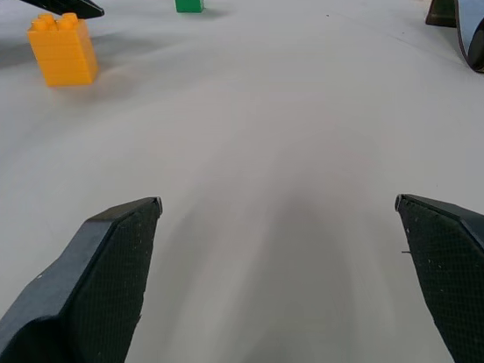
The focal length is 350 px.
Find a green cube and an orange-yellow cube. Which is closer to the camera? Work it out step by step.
Green cube: at (186, 3), depth: about 43.1 cm
Orange-yellow cube: at (61, 45), depth: about 23.5 cm
Compare the depths: 23.5 < 43.1
Closer: orange-yellow cube
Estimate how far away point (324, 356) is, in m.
0.10
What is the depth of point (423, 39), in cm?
36.3
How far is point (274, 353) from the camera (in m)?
0.10
